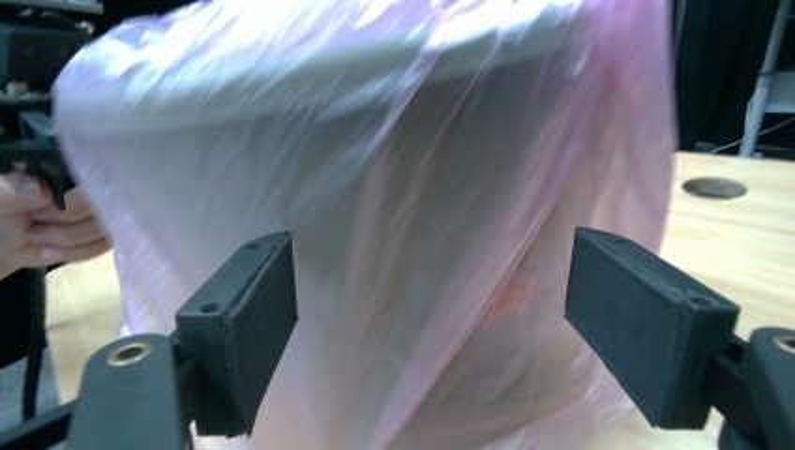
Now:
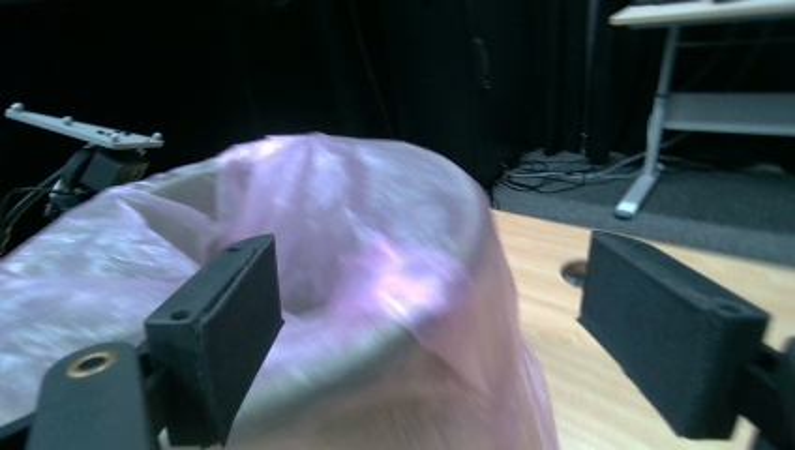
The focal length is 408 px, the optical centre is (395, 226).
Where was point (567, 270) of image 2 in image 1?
[691, 188]
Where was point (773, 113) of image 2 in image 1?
out of view
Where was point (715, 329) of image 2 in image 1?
on the gripper
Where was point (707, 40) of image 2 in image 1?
out of view
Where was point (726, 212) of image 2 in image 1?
out of view
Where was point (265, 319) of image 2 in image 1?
on the gripper
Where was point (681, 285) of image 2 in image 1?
on the gripper
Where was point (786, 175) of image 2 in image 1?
out of view
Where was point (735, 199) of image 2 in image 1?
out of view
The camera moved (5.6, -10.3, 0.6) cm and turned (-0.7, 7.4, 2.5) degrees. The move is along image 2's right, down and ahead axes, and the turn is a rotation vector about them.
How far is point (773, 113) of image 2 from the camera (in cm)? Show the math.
Same point in image 1: out of view, so can't triangulate
Depth by eye ≈ 146.7 cm
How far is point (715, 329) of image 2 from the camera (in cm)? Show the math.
Same point in image 1: it moves with the camera, so can't triangulate
Depth by eye ≈ 6.3 cm
